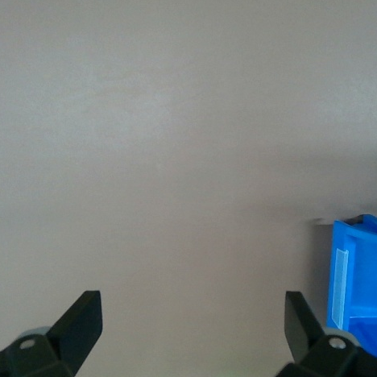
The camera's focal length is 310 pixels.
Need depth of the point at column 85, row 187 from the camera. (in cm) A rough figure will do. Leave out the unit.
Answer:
63
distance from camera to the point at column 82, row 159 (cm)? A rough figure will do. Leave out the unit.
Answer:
62
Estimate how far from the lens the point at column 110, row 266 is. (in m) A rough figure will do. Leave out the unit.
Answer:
0.65
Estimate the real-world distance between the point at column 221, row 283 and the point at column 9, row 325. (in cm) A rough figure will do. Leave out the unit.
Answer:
47
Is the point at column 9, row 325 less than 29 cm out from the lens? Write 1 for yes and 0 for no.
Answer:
0
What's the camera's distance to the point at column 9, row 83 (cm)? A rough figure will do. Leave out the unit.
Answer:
61
